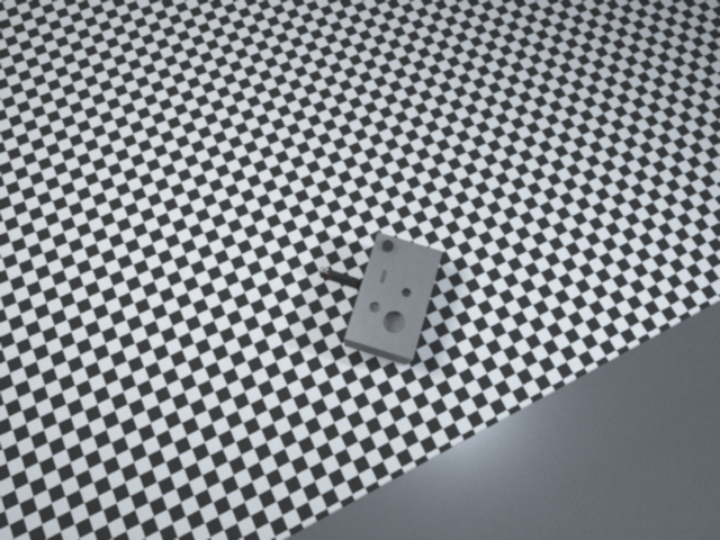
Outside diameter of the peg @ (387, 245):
15 millimetres
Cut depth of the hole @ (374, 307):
12 millimetres
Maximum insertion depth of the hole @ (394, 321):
21 millimetres
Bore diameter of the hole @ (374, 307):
14 millimetres
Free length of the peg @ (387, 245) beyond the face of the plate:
7 millimetres
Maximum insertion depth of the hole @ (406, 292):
15 millimetres
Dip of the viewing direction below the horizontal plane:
74 degrees
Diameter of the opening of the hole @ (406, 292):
12 millimetres
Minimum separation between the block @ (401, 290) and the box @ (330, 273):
8 millimetres
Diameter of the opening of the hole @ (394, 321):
28 millimetres
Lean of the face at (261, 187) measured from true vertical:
90 degrees
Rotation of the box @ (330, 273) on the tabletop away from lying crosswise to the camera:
18 degrees
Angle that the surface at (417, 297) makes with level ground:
0 degrees
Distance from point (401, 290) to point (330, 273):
103 millimetres
